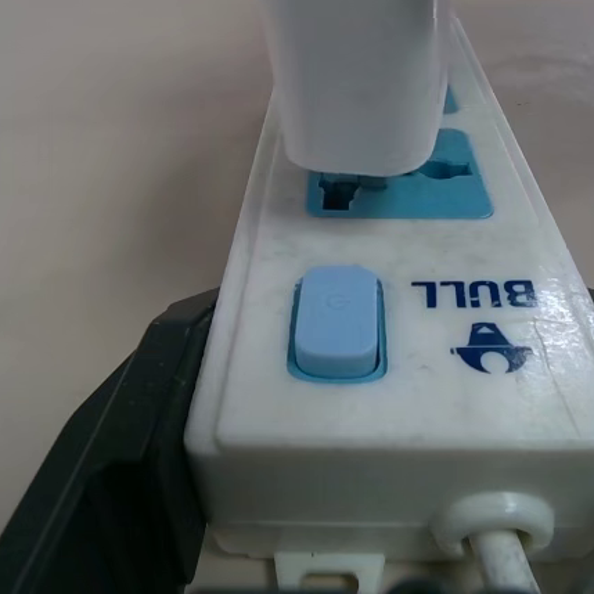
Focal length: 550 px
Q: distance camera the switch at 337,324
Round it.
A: approximately 3 inches
